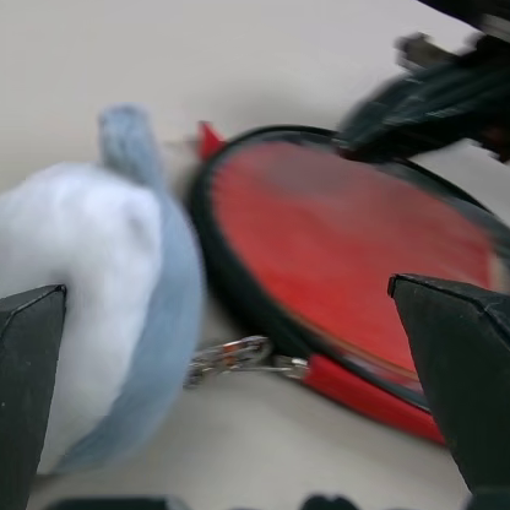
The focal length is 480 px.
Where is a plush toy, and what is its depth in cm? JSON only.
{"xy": [102, 229], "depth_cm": 10.2}
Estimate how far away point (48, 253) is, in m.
0.102
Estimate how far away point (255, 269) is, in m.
0.190
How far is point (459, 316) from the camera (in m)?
0.081
